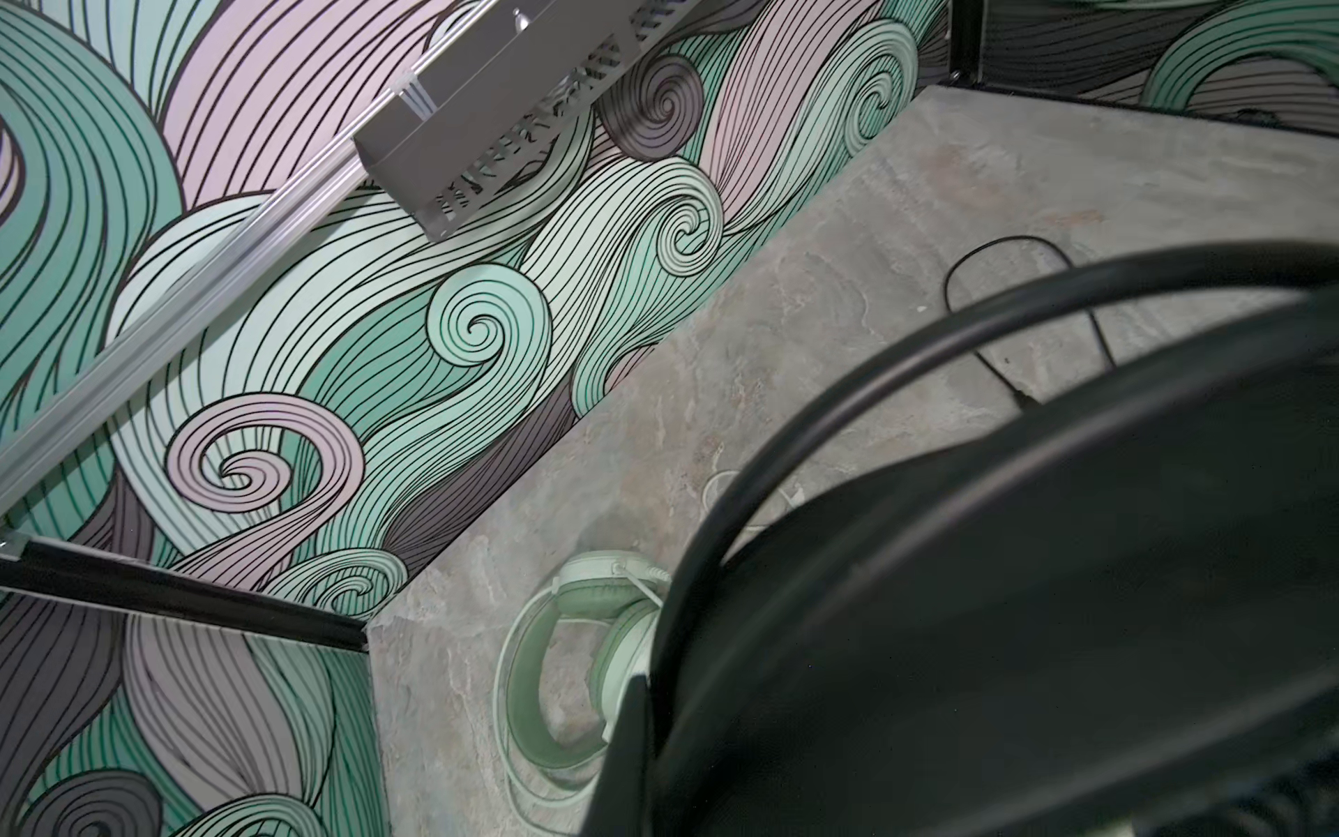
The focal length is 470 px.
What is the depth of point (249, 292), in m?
0.442
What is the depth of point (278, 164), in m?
0.404
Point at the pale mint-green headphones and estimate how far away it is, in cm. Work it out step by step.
Pixel: (607, 588)
Endpoints: (509, 801), (623, 552)
Size in the image = √((623 - 509)² + (801 - 552)²) = 274 px
True size ≈ 26.7 cm
Distance = focal length × true size / size in the image = 470 × 26.7 / 274 = 45.8 cm
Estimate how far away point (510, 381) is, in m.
0.633
